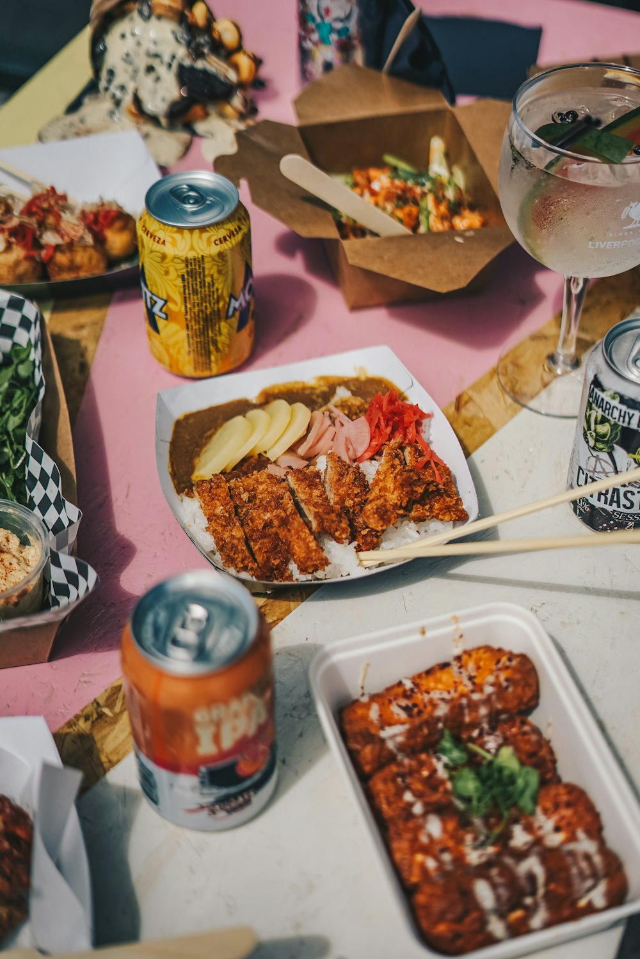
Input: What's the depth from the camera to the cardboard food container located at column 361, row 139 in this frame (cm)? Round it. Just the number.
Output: 89
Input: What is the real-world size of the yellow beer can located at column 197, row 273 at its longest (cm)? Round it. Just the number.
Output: 11
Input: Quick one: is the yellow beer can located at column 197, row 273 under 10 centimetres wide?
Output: Yes
